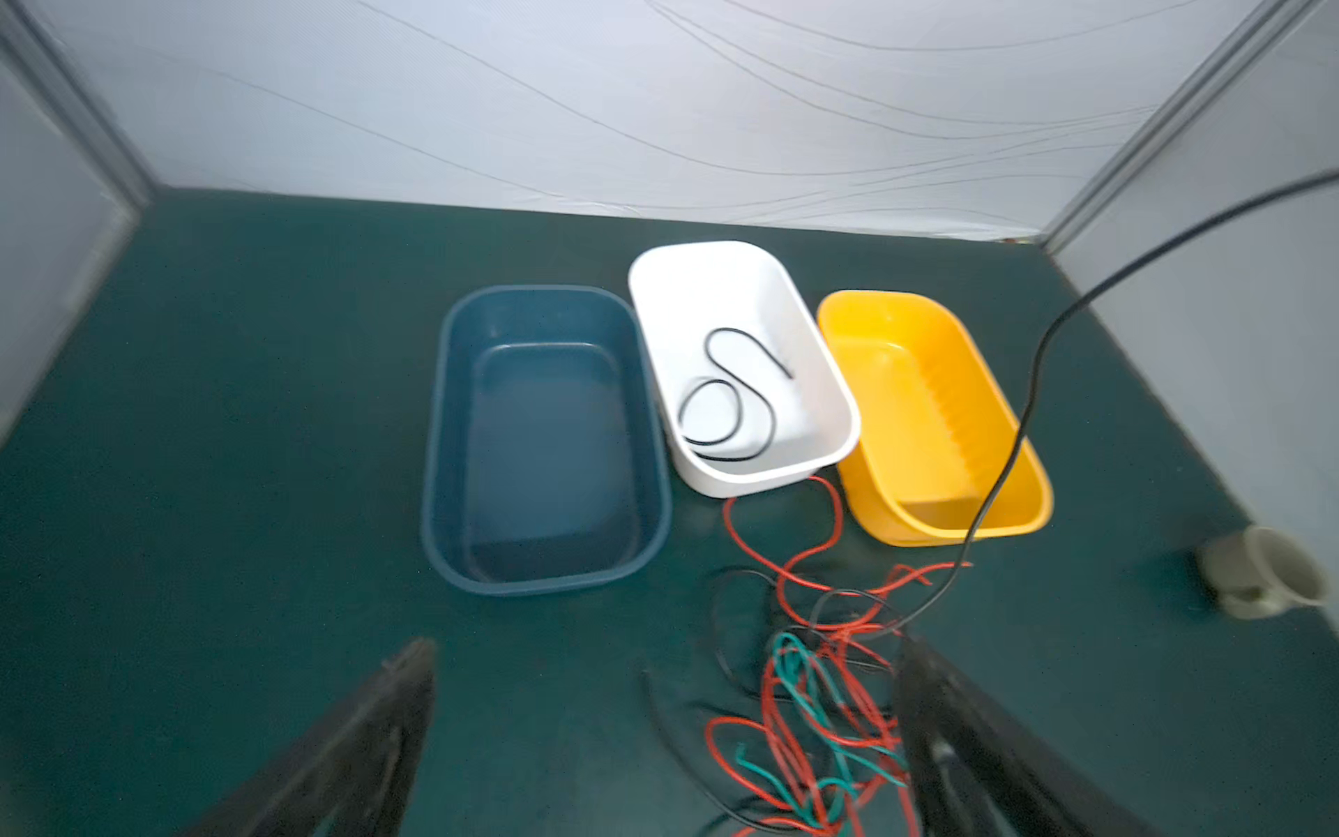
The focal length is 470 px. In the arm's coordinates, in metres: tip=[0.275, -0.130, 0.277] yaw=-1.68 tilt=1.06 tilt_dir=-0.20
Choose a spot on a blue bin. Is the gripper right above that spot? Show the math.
Blue bin: pixel (546, 483)
Where the gripper would land: (588, 721)
Error right in the picture ≈ -0.047 m
Error up in the picture ≈ 0.157 m
Picture right, in the arm's axes = (cos(yaw), sin(yaw)) = (cos(-1.68), sin(-1.68)) = (-0.109, -0.994)
Picture up, in the arm's axes = (-sin(yaw), cos(yaw)) = (0.994, -0.109)
Move = error right * picture right + error up * picture up = -0.047 * (-0.109, -0.994) + 0.157 * (0.994, -0.109) = (0.161, 0.030) m
Goal = tip + move = (0.275, -0.130) + (0.161, 0.030) = (0.436, -0.100) m
Distance to move = sqrt(0.161^2 + 0.030^2) = 0.164 m
Lined up (within 0.02 m)? 0.164 >= 0.02, so no
